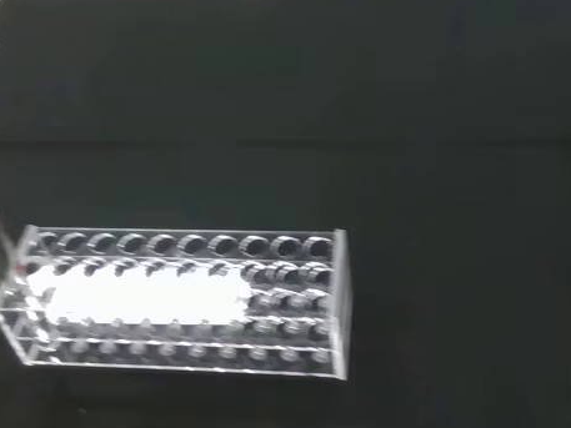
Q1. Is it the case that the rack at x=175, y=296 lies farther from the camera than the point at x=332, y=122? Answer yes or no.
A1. no

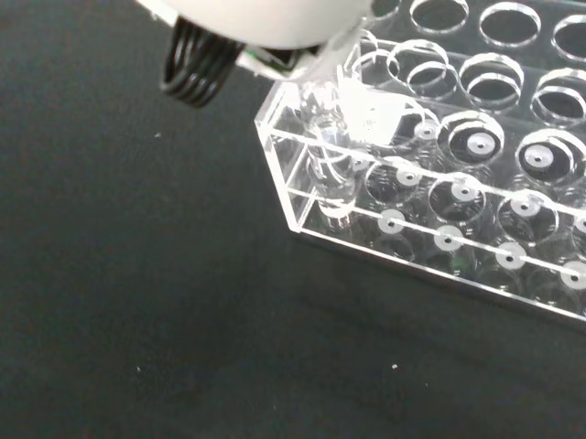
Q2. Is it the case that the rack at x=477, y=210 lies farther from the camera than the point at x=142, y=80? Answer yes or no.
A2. no

